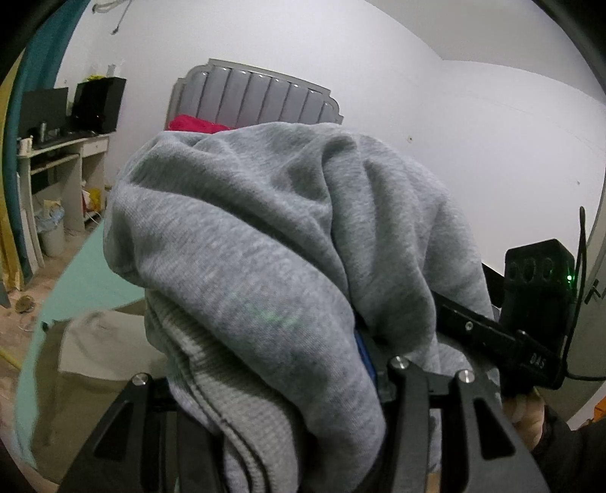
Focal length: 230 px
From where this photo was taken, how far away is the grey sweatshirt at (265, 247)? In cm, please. It's 7.8 centimetres away.
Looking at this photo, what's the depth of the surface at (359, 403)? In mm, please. Its depth is about 65 millimetres.
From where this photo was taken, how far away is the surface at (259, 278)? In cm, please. Looks like 7.2 centimetres.
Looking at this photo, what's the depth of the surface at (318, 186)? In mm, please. About 100 millimetres.
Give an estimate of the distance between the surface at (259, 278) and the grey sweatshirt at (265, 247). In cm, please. It's about 1.2 centimetres.
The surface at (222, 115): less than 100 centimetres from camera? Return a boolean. false
